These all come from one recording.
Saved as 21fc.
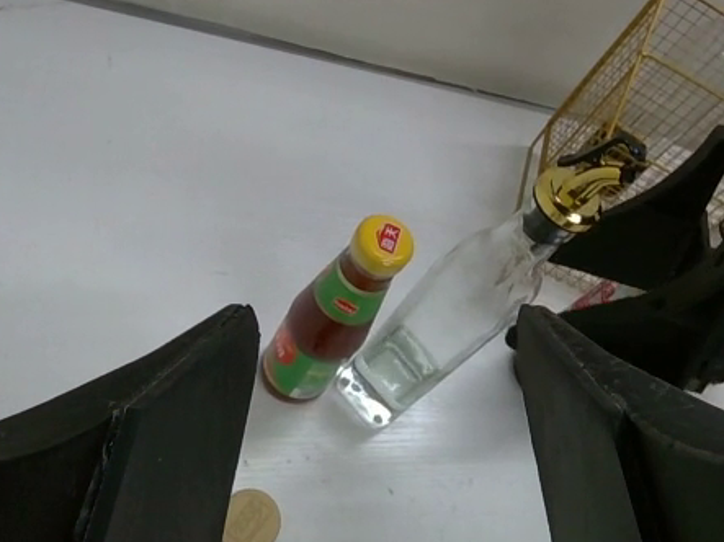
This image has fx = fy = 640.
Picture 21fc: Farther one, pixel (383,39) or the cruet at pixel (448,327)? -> pixel (383,39)
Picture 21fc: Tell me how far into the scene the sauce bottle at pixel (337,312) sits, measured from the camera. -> 37 centimetres
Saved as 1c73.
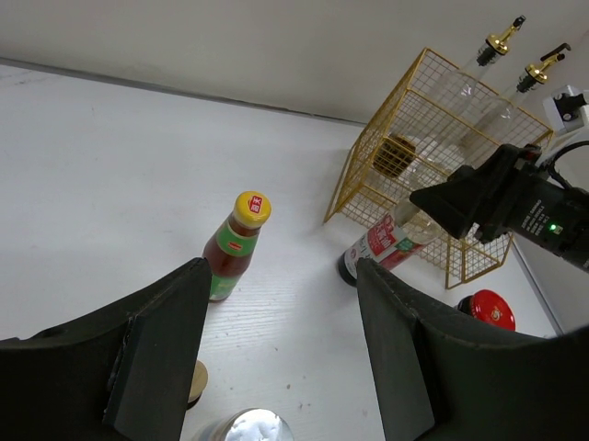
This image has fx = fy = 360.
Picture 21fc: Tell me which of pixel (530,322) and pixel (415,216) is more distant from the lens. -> pixel (415,216)
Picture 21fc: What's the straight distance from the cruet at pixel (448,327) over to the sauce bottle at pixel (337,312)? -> 7 centimetres
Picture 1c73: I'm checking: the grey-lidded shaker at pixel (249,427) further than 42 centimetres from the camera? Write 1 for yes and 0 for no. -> 0
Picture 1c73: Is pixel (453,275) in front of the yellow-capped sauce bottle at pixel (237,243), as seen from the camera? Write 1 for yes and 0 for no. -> 0
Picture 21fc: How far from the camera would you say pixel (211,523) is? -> 12 centimetres
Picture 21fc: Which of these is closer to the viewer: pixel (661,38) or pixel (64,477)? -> pixel (64,477)
